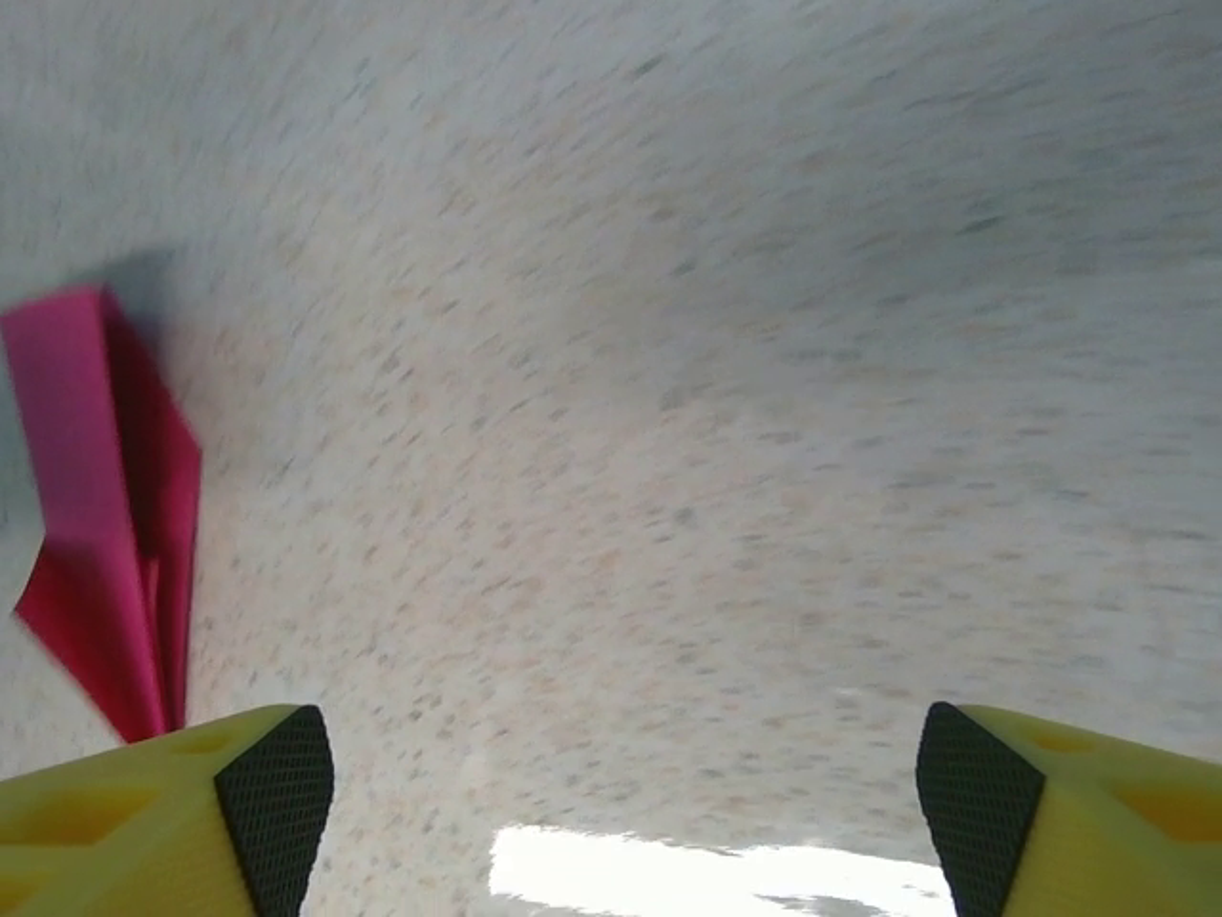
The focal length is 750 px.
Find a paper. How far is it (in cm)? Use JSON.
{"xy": [111, 447], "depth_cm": 26.4}
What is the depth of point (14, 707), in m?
0.32
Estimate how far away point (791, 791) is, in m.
0.19
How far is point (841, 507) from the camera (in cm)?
18.8
